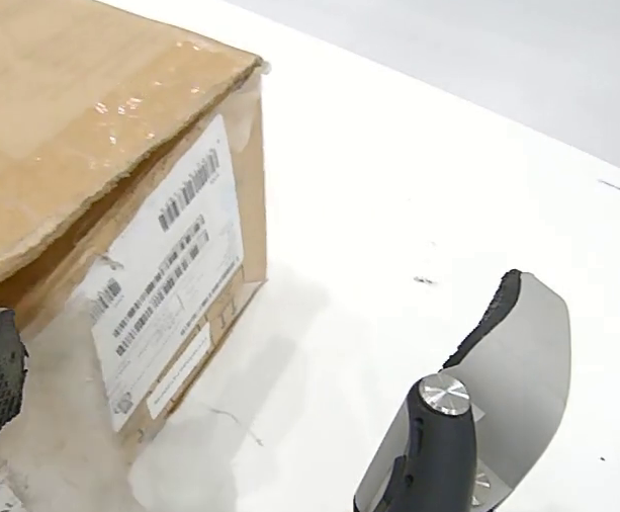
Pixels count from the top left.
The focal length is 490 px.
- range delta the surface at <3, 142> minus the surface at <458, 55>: -1334 mm
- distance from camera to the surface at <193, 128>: 148 mm
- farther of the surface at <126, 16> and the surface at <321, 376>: the surface at <321, 376>
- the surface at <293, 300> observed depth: 294 mm
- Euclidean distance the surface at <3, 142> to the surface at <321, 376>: 198 mm
